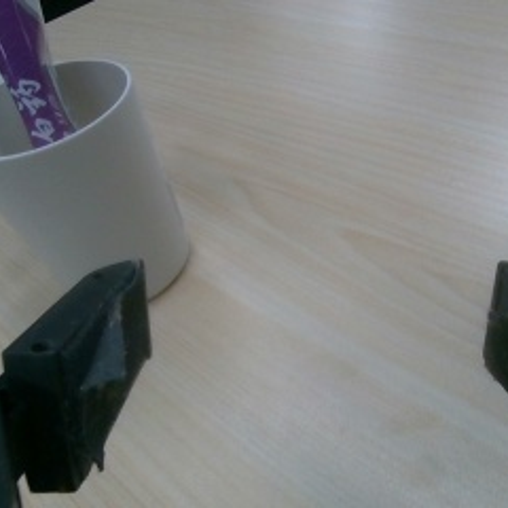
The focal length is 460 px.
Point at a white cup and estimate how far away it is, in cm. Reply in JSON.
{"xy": [79, 193], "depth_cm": 17.5}
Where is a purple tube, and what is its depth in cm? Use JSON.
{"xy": [5, 24], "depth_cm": 17.0}
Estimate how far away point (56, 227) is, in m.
0.186
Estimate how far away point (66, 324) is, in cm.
7.2
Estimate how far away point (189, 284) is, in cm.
23.7
